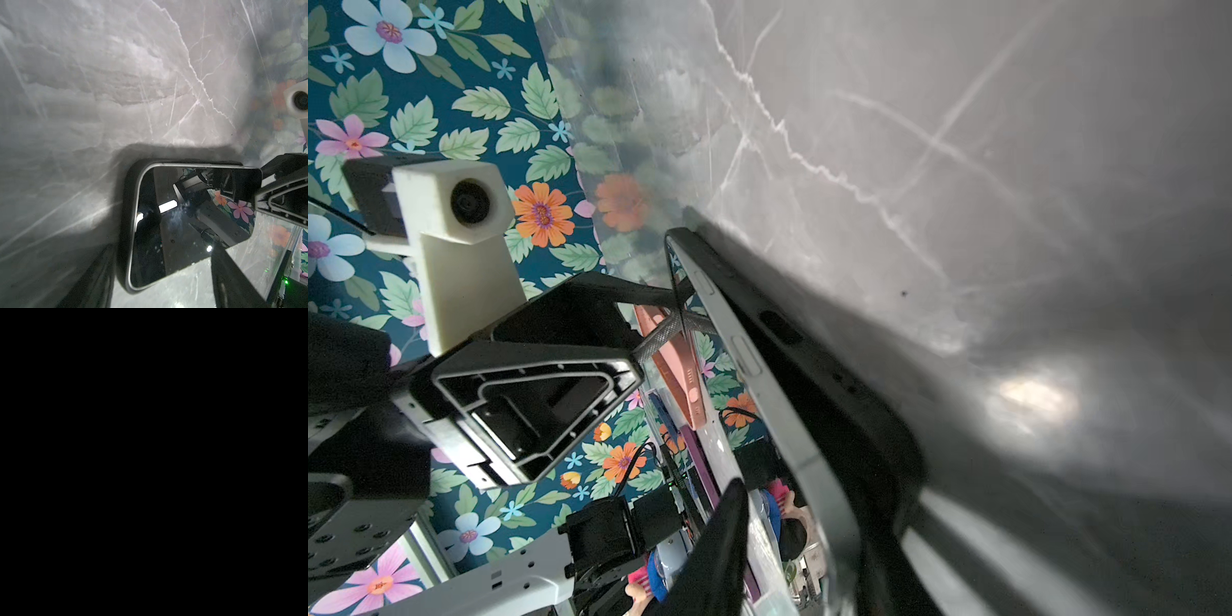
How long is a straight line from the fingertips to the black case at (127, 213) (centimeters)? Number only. 2.9
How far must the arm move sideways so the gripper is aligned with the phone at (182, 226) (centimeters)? right by 1.3
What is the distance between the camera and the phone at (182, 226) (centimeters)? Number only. 11.9
